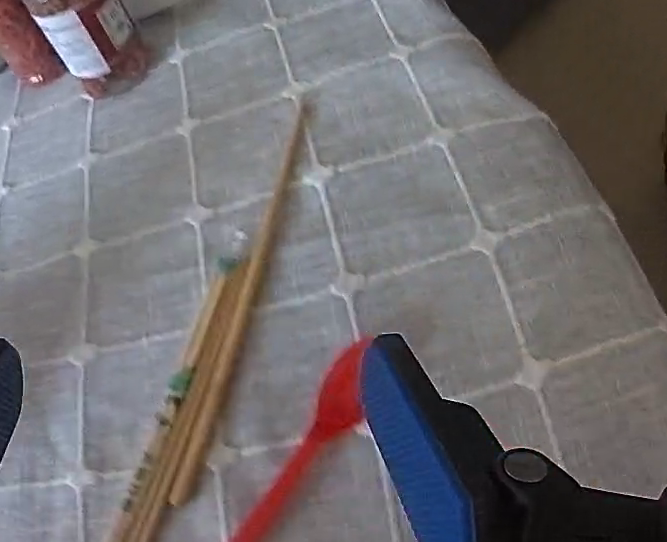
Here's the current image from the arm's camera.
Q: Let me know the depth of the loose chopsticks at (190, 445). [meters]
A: 0.271 m
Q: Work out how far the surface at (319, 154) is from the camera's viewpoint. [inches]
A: 13.6 in
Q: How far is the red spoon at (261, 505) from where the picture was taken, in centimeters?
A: 25.1 cm
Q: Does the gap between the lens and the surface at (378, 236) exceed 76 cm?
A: no
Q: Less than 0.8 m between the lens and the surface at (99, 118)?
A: yes
